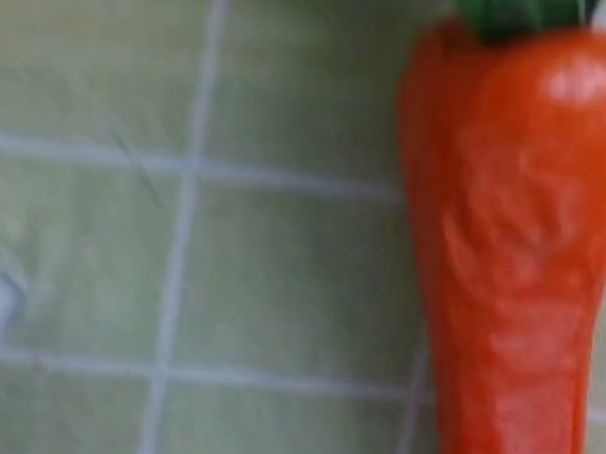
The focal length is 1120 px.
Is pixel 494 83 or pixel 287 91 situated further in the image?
pixel 287 91

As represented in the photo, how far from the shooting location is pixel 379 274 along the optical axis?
215 mm

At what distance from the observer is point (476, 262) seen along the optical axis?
7.33 inches

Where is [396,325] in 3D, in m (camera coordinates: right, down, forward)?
(0.018, 0.019, 0.217)

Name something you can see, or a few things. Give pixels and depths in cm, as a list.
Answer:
- carrot (524, 350): 19.1 cm

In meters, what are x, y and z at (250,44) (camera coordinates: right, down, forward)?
(-0.009, -0.033, 0.208)

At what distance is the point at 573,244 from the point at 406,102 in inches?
1.46

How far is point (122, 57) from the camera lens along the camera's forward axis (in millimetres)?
207

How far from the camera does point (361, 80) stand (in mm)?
210

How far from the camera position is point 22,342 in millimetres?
212

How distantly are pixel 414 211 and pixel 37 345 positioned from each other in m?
0.075

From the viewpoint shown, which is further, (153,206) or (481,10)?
(153,206)

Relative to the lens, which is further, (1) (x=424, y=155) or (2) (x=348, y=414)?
(2) (x=348, y=414)

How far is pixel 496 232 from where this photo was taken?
0.183m

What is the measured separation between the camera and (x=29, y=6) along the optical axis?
0.205 metres

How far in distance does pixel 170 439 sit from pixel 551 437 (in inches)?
2.88

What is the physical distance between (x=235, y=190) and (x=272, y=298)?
0.071 ft

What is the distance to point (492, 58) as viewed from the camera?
17.8 cm
